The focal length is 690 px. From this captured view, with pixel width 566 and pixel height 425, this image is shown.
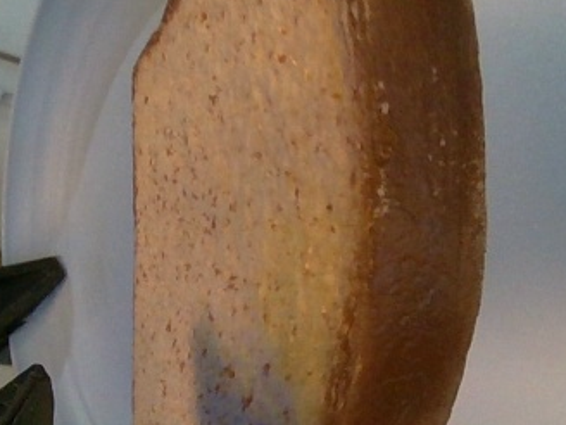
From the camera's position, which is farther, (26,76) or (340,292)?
(26,76)

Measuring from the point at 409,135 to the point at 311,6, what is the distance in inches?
1.00

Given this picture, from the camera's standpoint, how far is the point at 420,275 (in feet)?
0.279

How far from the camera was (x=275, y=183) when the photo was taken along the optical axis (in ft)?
0.352

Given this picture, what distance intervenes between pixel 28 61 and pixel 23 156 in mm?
40

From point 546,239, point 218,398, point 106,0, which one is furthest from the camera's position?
point 546,239

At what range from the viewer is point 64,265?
29.3cm

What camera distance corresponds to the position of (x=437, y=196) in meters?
0.085

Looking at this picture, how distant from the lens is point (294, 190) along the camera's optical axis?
101mm

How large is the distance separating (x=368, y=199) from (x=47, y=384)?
0.179 feet

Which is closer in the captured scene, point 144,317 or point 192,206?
point 192,206

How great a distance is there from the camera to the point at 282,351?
10.3 centimetres

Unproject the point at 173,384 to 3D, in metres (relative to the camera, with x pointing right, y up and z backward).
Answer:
(-0.025, -0.040, -0.158)

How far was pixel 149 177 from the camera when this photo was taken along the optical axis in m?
0.178

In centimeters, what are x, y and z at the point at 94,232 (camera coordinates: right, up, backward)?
(-7.9, -0.8, -28.6)

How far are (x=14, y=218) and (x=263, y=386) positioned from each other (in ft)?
0.729

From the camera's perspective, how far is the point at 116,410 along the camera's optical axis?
0.257 metres

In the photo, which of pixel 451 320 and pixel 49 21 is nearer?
pixel 451 320

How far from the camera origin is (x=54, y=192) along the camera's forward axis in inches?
11.76

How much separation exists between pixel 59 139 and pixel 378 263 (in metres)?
0.243

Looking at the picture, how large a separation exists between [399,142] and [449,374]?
0.105 ft

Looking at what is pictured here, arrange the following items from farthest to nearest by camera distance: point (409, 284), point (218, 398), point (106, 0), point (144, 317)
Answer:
1. point (106, 0)
2. point (144, 317)
3. point (218, 398)
4. point (409, 284)

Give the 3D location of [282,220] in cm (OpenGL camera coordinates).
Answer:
(0.0, -0.1, -10.5)
